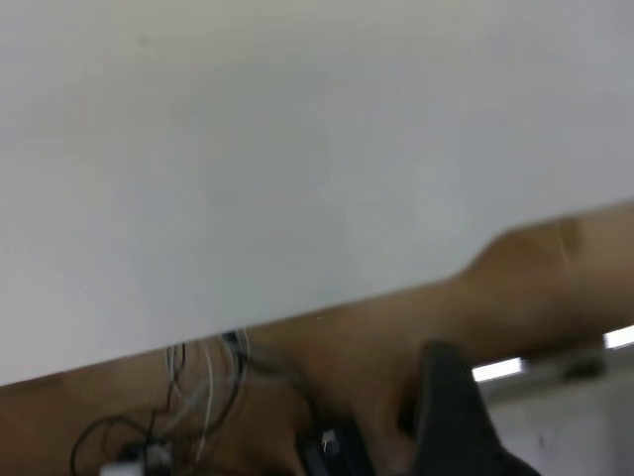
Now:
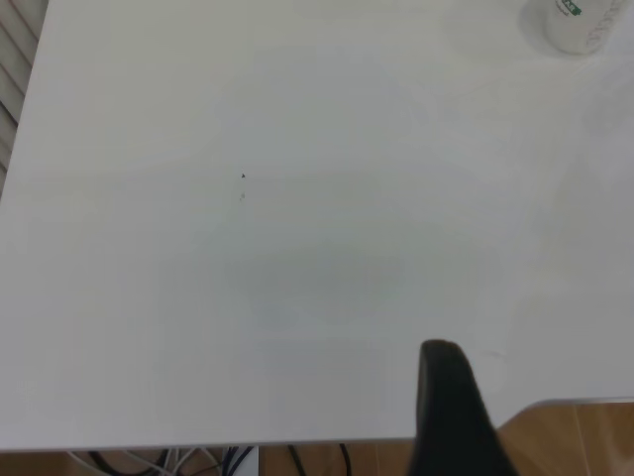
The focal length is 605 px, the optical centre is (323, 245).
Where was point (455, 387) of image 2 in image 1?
on the gripper
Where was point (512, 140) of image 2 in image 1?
out of view
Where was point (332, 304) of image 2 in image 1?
[286, 178]
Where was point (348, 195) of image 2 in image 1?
[277, 47]
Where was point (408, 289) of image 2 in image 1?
[361, 144]
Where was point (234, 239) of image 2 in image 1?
[164, 126]
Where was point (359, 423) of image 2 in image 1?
[336, 291]
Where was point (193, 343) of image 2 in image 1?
[153, 247]
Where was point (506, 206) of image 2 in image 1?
[453, 25]
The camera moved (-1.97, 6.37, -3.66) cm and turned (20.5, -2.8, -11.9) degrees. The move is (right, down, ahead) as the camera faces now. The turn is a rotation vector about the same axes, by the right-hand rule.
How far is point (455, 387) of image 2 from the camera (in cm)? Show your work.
In image 1: it moves with the camera, so can't triangulate
Depth ≈ 10.3 cm
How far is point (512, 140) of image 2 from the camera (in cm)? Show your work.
In image 1: out of view, so can't triangulate
Depth ≈ 56.2 cm
